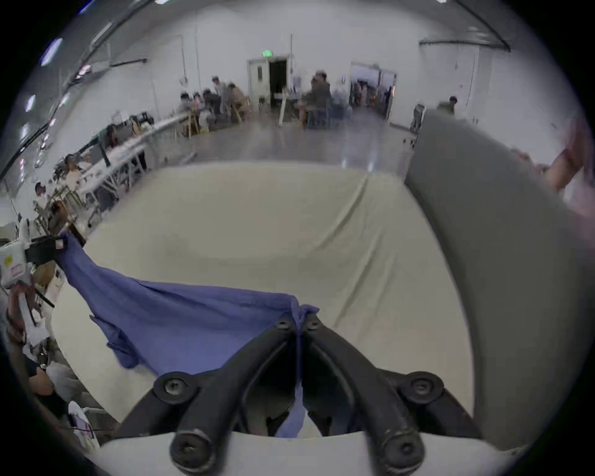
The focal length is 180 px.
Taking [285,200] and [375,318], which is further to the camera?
[285,200]

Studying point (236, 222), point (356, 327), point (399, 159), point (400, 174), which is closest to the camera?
point (356, 327)

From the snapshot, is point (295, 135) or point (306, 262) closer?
point (306, 262)

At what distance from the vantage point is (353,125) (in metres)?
4.251

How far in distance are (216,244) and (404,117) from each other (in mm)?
7585

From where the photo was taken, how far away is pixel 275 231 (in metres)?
0.648

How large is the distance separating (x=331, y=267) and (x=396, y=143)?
14.695ft

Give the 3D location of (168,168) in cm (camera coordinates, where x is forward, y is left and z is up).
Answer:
(110.9, 104.3, 56.8)

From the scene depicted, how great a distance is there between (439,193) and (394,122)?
6.793 m

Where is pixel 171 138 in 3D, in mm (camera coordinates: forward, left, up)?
(3656, 3586, 2825)

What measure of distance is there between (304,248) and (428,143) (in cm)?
87.8

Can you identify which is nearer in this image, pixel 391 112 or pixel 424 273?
pixel 424 273

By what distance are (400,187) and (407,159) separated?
8.780 feet

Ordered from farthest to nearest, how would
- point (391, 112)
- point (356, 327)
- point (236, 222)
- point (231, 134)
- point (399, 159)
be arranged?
point (391, 112) → point (231, 134) → point (399, 159) → point (236, 222) → point (356, 327)

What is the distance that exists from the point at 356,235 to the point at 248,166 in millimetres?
782

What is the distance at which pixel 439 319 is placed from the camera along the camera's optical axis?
0.411 m

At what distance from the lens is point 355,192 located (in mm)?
840

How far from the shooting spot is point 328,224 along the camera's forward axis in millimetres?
679

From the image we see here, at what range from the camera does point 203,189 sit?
854 mm

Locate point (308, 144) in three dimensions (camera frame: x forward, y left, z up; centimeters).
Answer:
(274.3, -19.0, 159.3)

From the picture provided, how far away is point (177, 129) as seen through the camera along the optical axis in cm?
347.7

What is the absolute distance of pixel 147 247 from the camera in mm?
577

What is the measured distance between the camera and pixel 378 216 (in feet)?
2.365
